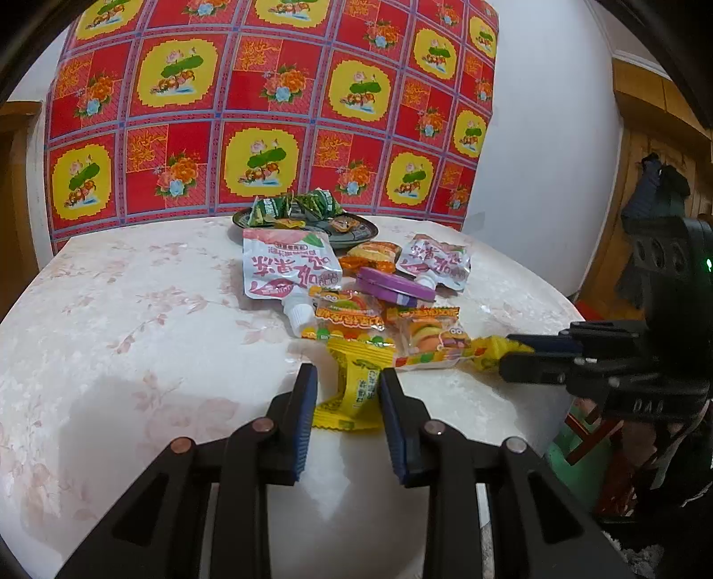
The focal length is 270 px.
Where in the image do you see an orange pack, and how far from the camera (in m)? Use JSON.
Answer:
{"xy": [372, 256], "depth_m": 0.232}

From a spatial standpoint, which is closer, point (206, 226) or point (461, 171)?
point (206, 226)

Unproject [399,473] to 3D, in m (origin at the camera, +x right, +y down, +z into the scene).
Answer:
(0.016, 0.049, 0.068)

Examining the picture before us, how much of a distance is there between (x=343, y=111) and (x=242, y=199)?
219 mm

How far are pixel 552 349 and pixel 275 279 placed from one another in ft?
0.605

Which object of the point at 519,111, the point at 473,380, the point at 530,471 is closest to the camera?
the point at 530,471

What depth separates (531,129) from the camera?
1.851 feet

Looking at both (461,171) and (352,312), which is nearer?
(352,312)

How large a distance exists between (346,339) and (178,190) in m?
0.356

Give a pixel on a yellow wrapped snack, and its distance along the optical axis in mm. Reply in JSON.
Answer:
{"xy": [354, 392], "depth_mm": 111}

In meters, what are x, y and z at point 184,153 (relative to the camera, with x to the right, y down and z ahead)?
(-0.226, -0.212, 0.294)

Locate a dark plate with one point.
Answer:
(363, 234)

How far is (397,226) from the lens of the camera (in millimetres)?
421

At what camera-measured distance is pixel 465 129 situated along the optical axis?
0.475m

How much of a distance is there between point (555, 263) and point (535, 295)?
1334 mm

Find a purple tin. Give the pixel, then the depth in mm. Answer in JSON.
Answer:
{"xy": [395, 285], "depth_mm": 170}

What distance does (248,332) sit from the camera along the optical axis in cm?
15.6

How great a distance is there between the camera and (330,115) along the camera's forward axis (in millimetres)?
360

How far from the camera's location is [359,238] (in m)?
0.314

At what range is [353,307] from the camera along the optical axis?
15.8cm

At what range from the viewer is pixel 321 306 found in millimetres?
152

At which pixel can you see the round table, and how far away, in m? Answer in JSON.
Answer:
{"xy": [134, 312], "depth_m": 0.147}
